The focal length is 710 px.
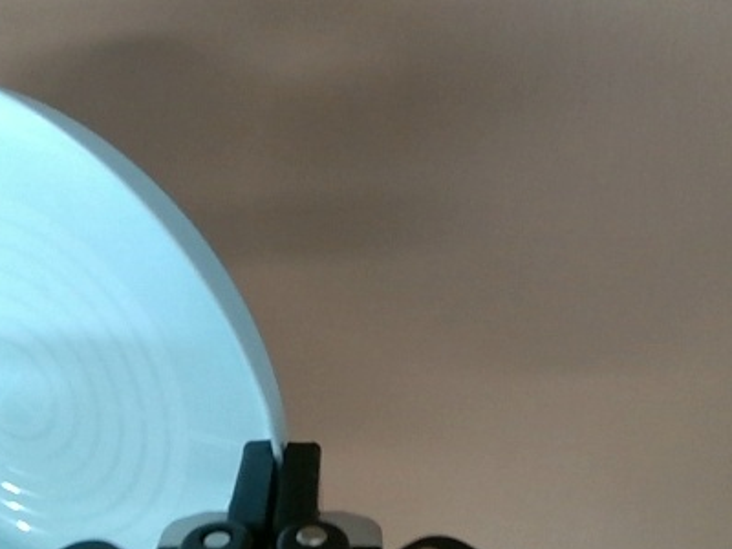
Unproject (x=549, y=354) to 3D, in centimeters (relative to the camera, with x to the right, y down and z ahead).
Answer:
(9.8, 4.2, 38.9)

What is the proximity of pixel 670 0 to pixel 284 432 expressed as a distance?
257 mm

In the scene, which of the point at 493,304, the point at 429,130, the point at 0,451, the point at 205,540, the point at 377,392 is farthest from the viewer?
the point at 377,392

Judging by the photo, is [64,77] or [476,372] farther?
[476,372]

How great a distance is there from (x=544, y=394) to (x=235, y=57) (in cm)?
24.4

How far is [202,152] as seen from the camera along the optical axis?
353mm

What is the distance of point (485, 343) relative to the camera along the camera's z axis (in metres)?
0.389

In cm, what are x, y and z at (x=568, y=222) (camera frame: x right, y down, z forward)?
(9.9, -2.6, 35.4)

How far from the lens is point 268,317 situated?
0.394 m

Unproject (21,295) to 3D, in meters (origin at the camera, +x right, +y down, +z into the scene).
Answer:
(-0.086, 0.005, 0.172)

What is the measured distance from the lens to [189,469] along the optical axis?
7.07 inches

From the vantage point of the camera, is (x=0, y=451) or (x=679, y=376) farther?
(x=679, y=376)

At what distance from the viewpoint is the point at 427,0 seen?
1.023ft

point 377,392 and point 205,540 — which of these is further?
point 377,392

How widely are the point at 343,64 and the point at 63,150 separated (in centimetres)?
20.0

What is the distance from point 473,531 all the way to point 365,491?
72 mm

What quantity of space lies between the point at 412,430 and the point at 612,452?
11.3 cm

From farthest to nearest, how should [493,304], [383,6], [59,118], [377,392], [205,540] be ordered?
[377,392]
[493,304]
[383,6]
[59,118]
[205,540]

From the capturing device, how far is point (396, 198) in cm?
35.6

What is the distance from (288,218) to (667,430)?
0.239m

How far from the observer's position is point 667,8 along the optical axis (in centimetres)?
30.6

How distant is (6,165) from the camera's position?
0.508 ft

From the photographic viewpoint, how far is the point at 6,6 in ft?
1.074
